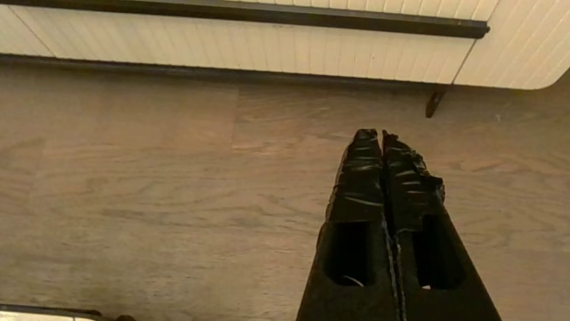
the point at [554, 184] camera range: 70.9 centimetres
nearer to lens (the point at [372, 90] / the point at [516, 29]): the point at [516, 29]
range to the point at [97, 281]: 71.6 centimetres
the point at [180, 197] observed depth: 75.9 centimetres
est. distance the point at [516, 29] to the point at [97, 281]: 69.3 centimetres
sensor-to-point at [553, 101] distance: 76.7 centimetres
